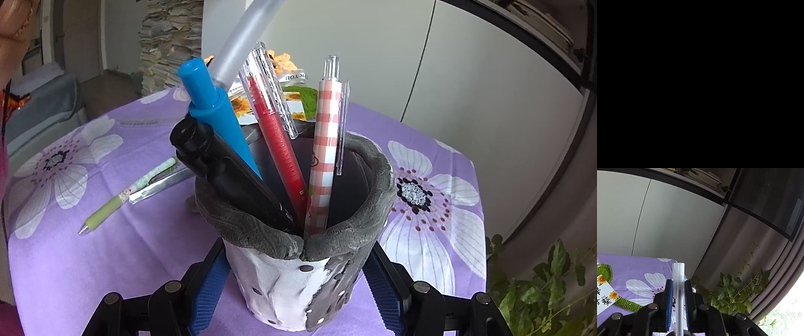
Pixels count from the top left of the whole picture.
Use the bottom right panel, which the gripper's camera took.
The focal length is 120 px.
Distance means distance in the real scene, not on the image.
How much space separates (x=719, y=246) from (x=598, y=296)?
81.4 centimetres

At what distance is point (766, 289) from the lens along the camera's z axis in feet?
1.974

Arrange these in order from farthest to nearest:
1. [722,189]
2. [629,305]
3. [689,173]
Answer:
[722,189] > [689,173] > [629,305]

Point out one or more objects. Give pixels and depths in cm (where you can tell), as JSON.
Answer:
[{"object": "purple cloth", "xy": [632, 270], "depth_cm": 35.3}, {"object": "frosted translucent pen", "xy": [679, 313]}]

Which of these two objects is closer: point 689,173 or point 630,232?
point 630,232

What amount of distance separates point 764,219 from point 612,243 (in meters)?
0.840

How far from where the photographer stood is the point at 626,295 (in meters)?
0.265

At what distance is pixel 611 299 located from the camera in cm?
20.3

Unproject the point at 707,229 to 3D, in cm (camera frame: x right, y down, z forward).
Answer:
(4.8, -15.7, 81.6)

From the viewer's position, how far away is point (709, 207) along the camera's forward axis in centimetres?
71.8

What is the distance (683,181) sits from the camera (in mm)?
560

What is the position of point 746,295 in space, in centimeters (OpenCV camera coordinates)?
(26.5, 23.9, 61.1)

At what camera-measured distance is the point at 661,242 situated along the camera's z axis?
2.251 feet

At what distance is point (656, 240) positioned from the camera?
2.165 feet

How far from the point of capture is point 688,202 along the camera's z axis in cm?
62.7

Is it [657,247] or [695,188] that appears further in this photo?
[657,247]

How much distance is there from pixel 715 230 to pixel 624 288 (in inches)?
28.25

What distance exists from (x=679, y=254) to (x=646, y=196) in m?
0.458
